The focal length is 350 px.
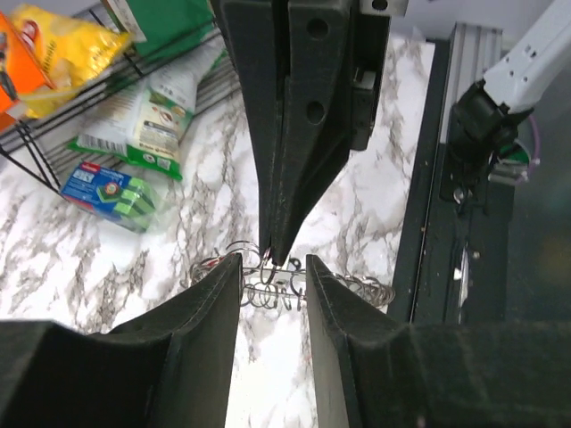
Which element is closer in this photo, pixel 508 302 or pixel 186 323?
pixel 186 323

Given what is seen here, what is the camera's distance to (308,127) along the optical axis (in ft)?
0.50

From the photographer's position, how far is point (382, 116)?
636 millimetres

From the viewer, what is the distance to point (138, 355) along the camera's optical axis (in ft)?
0.16

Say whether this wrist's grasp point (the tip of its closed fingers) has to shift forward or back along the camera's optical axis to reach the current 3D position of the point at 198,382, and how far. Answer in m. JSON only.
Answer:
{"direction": "back", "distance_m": 0.070}

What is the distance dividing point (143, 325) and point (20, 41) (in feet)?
1.91

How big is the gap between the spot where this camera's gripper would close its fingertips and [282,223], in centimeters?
3.0

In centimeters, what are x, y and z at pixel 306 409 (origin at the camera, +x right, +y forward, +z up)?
(2.4, 45.8, -25.3)

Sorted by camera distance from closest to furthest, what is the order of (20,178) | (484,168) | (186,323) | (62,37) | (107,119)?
1. (186,323)
2. (62,37)
3. (107,119)
4. (484,168)
5. (20,178)

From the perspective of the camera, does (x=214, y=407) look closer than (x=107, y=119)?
Yes

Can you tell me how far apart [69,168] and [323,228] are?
1.476ft

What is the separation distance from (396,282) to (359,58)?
16.34 inches

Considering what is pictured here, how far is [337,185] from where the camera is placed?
584 millimetres

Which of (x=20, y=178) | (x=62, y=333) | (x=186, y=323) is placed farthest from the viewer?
(x=20, y=178)

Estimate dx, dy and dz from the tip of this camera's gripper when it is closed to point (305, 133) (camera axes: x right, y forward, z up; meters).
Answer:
(0.014, 0.005, 0.056)

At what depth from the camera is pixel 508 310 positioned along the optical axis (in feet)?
1.62

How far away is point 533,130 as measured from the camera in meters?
0.61

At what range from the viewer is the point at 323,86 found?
140 mm

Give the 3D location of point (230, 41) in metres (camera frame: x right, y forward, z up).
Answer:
(-0.023, 0.140, 0.071)

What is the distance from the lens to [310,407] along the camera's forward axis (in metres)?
0.46

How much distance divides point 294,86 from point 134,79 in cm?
45.9

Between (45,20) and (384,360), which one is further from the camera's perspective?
(45,20)

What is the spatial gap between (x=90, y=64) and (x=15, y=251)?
332 millimetres

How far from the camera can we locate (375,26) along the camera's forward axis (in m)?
0.15

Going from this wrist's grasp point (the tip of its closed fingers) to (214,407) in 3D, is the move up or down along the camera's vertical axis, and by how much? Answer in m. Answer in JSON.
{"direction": "down", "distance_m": 0.033}

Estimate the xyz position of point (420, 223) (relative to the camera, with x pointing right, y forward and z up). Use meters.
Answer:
(0.211, 0.554, -0.008)

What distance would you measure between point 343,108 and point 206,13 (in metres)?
0.46
